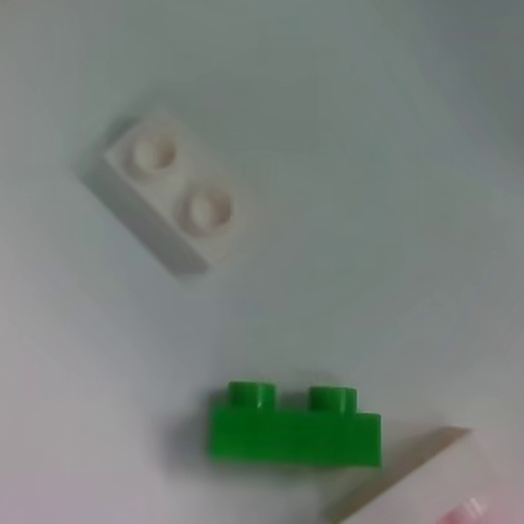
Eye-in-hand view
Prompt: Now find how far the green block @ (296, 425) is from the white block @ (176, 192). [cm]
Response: Around 5.0 cm, point to point.

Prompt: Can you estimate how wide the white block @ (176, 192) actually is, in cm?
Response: Best guess: 2.3 cm.

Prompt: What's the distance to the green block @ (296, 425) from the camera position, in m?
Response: Close to 0.182 m.

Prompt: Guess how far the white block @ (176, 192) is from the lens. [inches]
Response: 7.6 in from the camera.

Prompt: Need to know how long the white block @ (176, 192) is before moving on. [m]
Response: Estimated 0.033 m.

